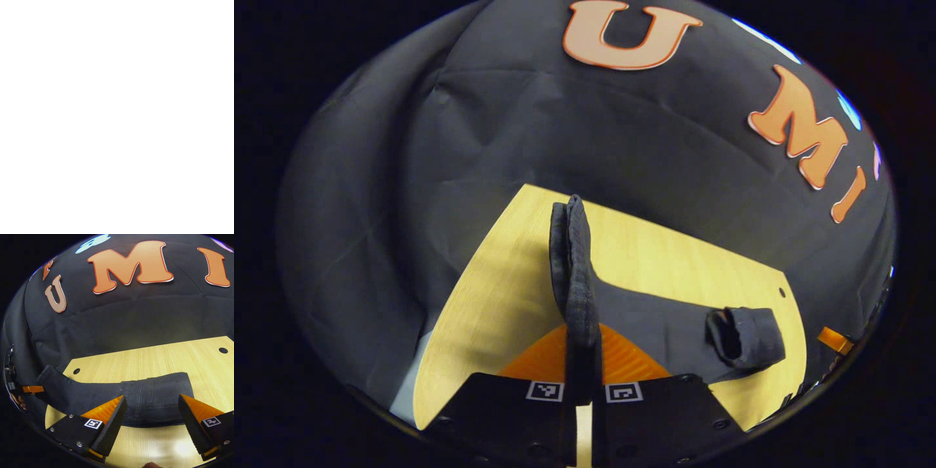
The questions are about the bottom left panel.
lens-to-wooden table located at <233, 380> distance	17.2 centimeters.
the jeans located at <149, 400> depth	25.6 centimeters.
point <124, 342> z distance from camera	55.2 centimeters.
line length the jeans located at <149, 400> to the wooden table located at <233, 380>	31.5 centimeters.
point <172, 387> depth (from camera)	26.4 centimeters.
